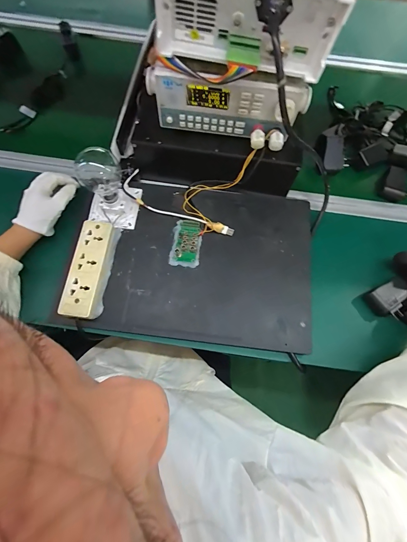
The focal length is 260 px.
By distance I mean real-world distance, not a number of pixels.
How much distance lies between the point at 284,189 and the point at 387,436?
1.398 feet

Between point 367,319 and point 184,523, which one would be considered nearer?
point 184,523

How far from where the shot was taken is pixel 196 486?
0.221 m

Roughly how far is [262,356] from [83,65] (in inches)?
31.96

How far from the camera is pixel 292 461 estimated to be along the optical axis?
30.5 centimetres

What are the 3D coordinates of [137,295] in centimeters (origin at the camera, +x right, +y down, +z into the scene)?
(-11.6, 4.2, 46.3)

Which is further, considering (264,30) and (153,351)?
(153,351)

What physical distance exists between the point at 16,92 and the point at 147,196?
501 mm

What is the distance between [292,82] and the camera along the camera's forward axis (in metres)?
0.363

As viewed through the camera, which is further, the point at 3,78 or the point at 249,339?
the point at 3,78

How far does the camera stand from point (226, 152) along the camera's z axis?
1.493 ft

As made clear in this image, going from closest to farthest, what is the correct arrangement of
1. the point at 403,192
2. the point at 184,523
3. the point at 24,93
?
1. the point at 184,523
2. the point at 403,192
3. the point at 24,93

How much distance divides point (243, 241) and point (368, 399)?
312mm

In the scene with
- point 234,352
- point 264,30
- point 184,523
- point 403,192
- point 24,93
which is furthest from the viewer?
point 24,93

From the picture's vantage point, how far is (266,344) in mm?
442

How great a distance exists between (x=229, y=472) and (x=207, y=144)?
45.4cm

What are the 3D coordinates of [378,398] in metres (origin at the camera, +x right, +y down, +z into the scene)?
(0.247, 0.181, 0.373)

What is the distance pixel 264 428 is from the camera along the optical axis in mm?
367

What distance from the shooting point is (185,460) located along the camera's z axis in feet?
0.790

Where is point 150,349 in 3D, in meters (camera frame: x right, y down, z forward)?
(-0.116, 0.173, 0.580)

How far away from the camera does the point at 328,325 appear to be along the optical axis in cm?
50.2

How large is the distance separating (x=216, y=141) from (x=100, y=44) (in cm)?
54.4

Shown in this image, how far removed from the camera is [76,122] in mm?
656
